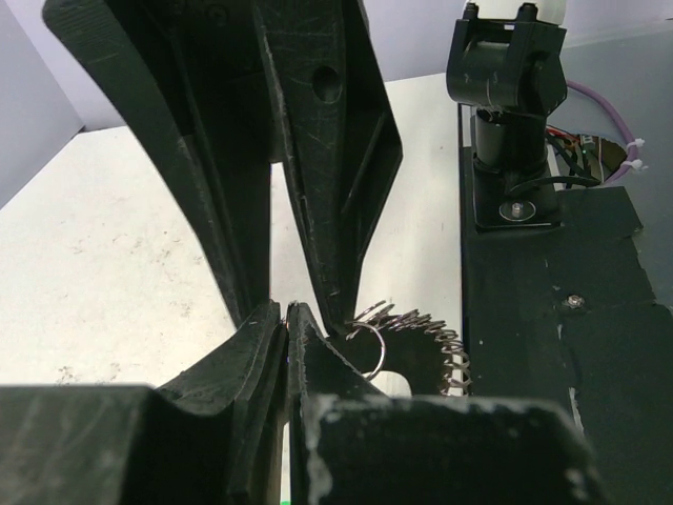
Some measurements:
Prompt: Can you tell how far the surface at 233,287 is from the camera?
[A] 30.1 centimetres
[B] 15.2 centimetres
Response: B

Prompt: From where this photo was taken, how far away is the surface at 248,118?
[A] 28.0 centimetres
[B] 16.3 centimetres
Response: B

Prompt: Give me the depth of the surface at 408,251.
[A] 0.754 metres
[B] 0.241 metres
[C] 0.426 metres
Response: C

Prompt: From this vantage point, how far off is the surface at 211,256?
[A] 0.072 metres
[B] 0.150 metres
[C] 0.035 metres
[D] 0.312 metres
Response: B

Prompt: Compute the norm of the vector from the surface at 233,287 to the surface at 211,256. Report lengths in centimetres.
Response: 1.3 centimetres.

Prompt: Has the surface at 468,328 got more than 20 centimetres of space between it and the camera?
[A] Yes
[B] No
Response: A

